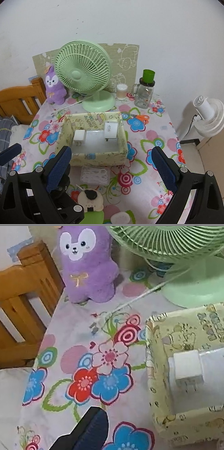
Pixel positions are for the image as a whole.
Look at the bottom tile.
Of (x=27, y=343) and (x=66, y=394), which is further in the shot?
(x=27, y=343)

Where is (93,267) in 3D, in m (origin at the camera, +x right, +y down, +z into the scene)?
(-0.046, -0.145, 0.510)

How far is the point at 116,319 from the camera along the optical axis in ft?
1.661

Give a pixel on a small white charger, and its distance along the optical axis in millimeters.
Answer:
(189,369), 335 millimeters

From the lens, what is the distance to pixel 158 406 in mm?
249

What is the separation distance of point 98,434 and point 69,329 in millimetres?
443

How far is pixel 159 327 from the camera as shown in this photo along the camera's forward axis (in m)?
0.340

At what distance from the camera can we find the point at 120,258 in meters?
0.597

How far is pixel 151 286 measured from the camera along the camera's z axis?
544 millimetres

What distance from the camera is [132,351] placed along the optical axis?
437 mm

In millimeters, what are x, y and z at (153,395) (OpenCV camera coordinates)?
(42, 61, 256)

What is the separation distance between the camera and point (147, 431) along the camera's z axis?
1.086 feet

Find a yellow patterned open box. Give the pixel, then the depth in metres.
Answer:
[195,425], 0.235 metres

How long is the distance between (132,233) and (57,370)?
0.913 feet

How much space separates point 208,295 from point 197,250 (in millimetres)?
137

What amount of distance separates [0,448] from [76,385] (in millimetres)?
260

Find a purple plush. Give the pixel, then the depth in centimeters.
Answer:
[84, 253], 49.8 centimeters

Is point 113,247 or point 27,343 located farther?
point 27,343

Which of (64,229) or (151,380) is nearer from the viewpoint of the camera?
(151,380)

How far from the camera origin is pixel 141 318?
1.591ft
